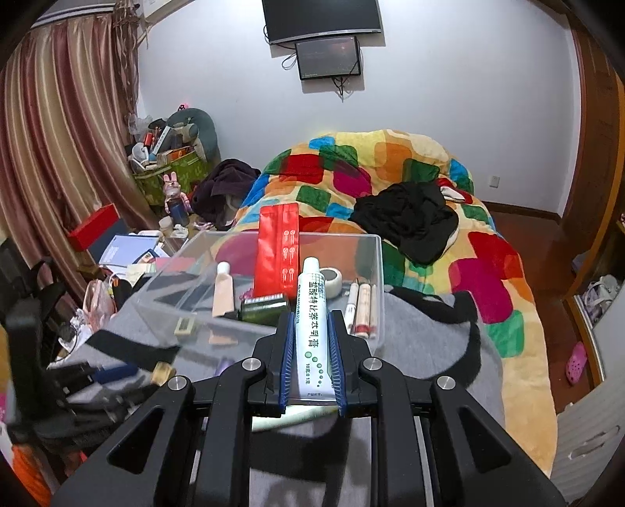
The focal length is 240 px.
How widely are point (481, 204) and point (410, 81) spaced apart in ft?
3.53

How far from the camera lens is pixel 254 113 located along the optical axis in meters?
1.51

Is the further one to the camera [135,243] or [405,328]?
[135,243]

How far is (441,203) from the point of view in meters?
0.62

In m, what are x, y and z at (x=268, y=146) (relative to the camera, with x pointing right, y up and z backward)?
(-0.297, 0.851, -1.671)

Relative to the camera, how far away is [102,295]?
1.911ft

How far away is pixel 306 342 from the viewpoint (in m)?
0.10

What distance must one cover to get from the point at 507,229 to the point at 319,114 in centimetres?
159.7

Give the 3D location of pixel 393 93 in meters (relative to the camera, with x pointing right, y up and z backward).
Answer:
(0.564, 1.077, -1.230)

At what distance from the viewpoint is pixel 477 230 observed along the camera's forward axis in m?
0.54

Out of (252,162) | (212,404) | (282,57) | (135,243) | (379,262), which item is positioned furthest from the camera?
(252,162)

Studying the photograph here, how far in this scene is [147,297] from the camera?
0.761 ft

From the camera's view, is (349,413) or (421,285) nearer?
(349,413)

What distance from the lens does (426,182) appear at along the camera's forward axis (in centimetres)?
73.0

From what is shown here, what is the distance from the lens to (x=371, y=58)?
1.10m

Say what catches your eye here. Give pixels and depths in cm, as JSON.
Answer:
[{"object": "glossy white tube", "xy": [314, 332], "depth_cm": 10.7}]

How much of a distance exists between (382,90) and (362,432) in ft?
5.58

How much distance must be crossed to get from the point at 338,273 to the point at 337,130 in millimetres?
1513
